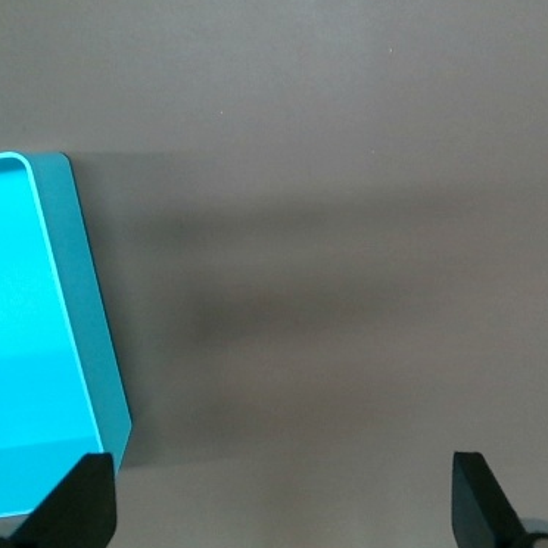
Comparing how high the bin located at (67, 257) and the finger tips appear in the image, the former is higher.
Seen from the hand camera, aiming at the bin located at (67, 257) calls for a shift up.
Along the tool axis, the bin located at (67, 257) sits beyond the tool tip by 12.6 in.
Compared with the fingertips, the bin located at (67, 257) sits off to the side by 8.1 in left.
